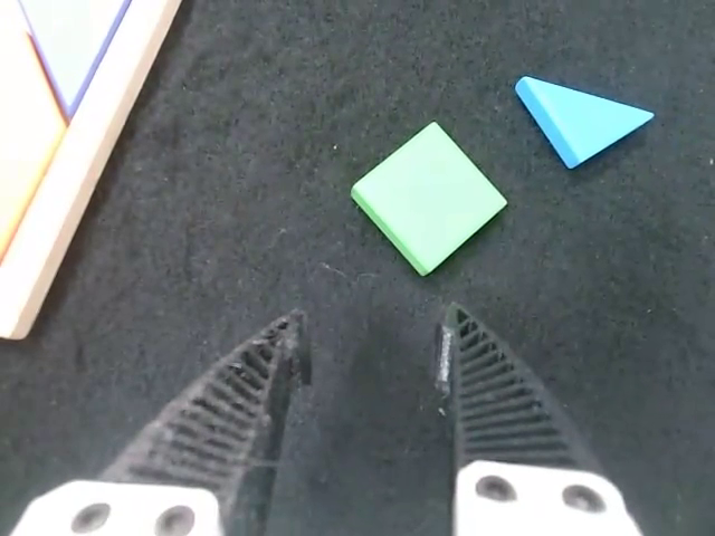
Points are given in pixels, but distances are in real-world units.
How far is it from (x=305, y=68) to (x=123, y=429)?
12.4cm

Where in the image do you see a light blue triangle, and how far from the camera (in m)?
[581,111], 0.169 m

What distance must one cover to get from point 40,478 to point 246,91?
0.129 m

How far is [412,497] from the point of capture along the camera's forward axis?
0.150 metres

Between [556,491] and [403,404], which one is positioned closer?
[556,491]

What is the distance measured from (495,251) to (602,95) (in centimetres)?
7.0

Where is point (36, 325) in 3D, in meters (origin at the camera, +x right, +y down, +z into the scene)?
(-0.091, 0.019, 0.147)

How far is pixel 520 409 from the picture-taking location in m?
0.096

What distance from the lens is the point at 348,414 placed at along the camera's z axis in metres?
0.152

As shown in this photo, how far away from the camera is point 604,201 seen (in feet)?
0.567

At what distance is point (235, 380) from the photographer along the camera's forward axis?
0.103m

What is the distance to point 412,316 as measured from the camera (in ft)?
0.522

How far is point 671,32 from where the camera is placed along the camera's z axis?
0.186 m

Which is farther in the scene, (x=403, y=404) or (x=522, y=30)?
(x=522, y=30)

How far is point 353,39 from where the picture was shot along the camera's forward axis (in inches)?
6.76

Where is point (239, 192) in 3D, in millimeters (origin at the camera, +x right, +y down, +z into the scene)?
(-35, -21, 159)

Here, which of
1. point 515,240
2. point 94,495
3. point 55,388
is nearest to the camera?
point 94,495

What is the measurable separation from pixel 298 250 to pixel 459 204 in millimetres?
52

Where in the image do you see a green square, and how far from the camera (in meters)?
(428, 198), 0.157 meters
